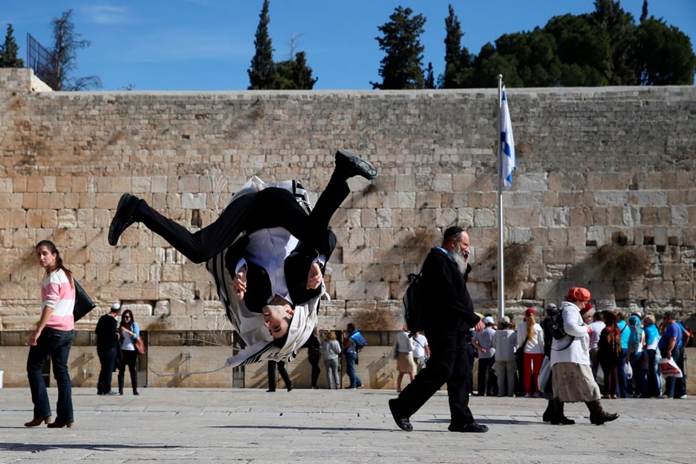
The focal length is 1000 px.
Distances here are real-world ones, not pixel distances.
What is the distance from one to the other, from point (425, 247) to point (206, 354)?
5027mm

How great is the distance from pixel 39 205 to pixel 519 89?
33.7 feet

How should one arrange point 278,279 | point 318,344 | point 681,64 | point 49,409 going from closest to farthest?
1. point 278,279
2. point 318,344
3. point 49,409
4. point 681,64

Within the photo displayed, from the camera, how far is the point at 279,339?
5566 mm

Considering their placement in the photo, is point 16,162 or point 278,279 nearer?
point 278,279

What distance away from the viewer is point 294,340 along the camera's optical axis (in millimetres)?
5598

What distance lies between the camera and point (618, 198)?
810 inches

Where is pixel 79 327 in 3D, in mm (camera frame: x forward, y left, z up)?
(20594, 5503, -1957)

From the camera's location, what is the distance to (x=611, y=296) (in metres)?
20.3

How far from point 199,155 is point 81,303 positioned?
1255cm

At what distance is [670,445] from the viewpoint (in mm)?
7430

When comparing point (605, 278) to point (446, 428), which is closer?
point (446, 428)

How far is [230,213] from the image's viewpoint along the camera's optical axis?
5531 mm

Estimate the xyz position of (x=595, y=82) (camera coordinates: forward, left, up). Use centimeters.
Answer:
(3569, -881, 531)

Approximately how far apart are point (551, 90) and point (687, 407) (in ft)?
30.1

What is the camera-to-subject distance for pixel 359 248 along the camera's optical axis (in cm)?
2047

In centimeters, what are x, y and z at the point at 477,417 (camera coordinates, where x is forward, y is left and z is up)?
(1095, -141, -202)

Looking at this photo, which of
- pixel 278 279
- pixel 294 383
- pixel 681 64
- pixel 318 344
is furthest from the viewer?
pixel 681 64

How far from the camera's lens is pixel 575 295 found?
9766mm

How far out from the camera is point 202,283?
2048 centimetres

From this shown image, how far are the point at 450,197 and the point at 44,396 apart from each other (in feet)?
43.6

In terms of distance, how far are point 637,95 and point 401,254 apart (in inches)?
233

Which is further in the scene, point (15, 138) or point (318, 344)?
point (15, 138)
